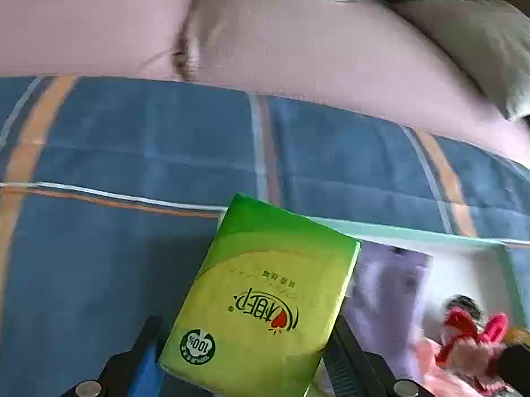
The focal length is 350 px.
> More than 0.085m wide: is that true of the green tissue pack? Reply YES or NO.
NO.
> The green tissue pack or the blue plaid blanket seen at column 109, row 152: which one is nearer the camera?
green tissue pack
